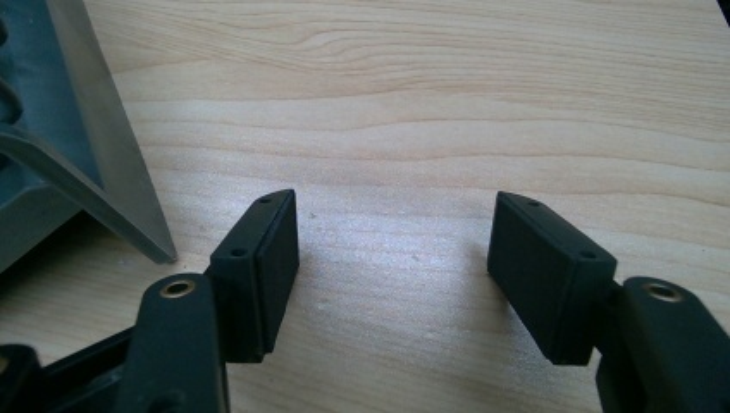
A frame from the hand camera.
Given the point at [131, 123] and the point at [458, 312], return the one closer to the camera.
point at [458, 312]

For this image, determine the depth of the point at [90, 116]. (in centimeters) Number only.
9.2

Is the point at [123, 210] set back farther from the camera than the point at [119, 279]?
no

